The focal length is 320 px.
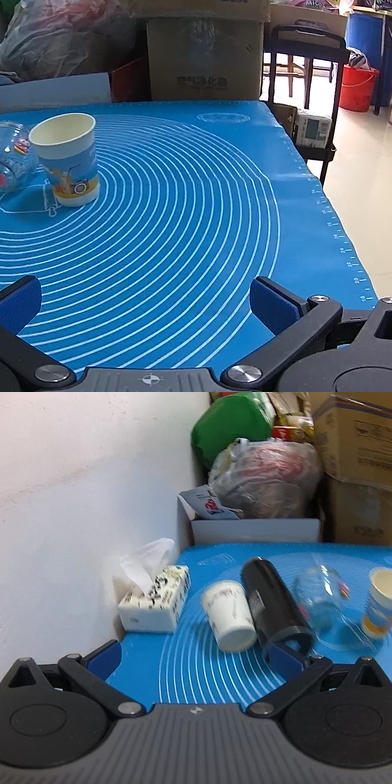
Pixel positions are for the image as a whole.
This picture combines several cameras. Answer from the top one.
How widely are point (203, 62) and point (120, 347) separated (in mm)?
600

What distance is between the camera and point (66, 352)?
19.4 centimetres

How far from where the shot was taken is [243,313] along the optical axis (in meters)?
0.23

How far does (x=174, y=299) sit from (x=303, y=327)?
177mm

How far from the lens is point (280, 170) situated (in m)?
0.41

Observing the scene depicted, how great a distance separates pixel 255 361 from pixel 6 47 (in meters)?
0.85

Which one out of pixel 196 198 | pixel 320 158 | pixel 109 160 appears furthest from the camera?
pixel 320 158

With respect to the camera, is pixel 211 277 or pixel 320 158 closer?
pixel 211 277

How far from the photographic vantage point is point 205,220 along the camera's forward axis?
12.70 inches

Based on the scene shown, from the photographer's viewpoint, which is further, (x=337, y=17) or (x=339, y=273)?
(x=337, y=17)

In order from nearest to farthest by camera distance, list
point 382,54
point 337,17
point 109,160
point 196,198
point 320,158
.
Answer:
point 196,198
point 109,160
point 337,17
point 320,158
point 382,54

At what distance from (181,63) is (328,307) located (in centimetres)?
66.0

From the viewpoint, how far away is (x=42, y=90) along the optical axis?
2.018 ft

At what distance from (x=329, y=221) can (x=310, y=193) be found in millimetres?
54

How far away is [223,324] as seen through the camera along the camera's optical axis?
22.3cm

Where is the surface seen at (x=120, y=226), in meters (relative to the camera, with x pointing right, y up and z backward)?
(-0.075, -0.030, -0.315)

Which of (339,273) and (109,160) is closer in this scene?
(339,273)

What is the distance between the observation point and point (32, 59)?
625 millimetres

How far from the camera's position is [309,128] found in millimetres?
755

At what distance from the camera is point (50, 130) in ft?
1.06

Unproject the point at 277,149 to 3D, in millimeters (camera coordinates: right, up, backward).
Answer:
(119, 66, -460)

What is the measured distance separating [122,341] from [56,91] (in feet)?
1.89

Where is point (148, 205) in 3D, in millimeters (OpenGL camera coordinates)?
(-50, -10, -343)
